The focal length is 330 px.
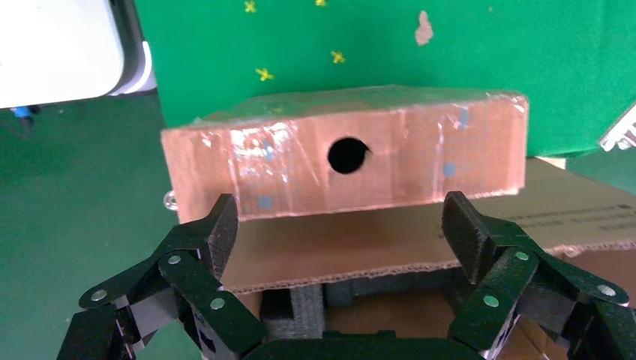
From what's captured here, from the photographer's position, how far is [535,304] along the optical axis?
9.9 cm

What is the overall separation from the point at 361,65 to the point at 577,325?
1.036 feet

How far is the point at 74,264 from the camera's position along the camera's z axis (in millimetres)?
476

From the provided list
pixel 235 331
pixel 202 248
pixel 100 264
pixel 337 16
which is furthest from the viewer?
pixel 100 264

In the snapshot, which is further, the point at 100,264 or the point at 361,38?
the point at 100,264

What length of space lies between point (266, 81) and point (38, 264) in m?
0.439

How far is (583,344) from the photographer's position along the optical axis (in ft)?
0.282

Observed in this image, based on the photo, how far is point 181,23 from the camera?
34.6 cm

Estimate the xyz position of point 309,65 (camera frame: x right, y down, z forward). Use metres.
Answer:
(-0.012, -0.129, 0.358)

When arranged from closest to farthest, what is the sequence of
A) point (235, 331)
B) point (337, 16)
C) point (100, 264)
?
point (235, 331) < point (337, 16) < point (100, 264)

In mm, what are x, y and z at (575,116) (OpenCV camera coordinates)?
(291, -76, 368)

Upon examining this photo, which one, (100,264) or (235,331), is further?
(100,264)

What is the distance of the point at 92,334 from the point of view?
7.5cm

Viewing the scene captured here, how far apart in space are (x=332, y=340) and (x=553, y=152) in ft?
1.382

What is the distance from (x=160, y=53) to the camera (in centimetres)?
35.7

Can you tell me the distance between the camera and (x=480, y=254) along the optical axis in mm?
116

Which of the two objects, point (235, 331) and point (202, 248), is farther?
point (202, 248)

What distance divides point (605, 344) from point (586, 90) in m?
0.389

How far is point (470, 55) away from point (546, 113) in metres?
0.113

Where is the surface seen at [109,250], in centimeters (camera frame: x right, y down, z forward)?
(-30.1, 9.5, 46.4)

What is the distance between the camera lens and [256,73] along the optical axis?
14.26 inches

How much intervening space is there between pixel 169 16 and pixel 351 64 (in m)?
0.200

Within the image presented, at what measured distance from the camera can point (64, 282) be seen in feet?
1.599
